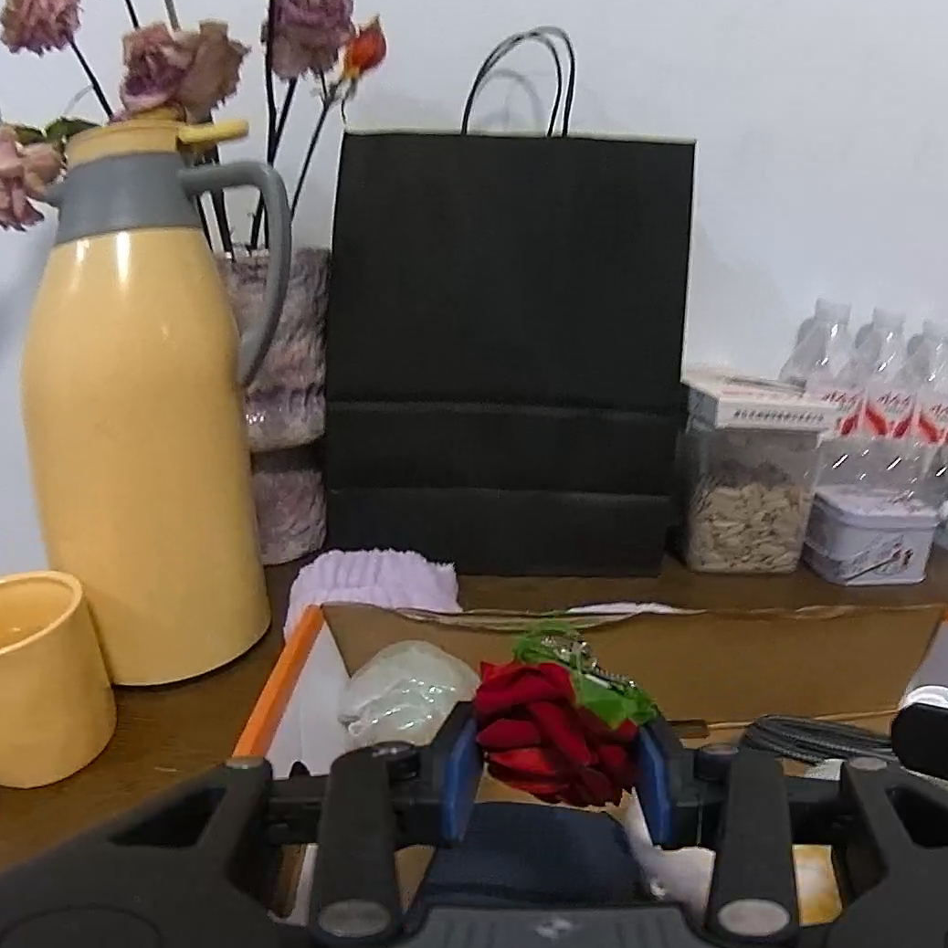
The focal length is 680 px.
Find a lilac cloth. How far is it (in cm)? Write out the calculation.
Pixel: (339, 577)
Edges: (290, 596), (455, 572)
Size in the image = √((455 − 290)² + (596 − 572)²) = 167 px
True size ≈ 9.6 cm
Depth = focal length × true size ÷ size in the image = 680 × 9.6 ÷ 167 = 39.1 cm
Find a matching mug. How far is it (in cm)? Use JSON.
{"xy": [19, 676], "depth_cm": 22.9}
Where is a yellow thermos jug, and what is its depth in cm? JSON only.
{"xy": [136, 367], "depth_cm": 28.1}
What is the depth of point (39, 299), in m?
0.263
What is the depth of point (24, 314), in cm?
48.0
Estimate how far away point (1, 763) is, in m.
0.232
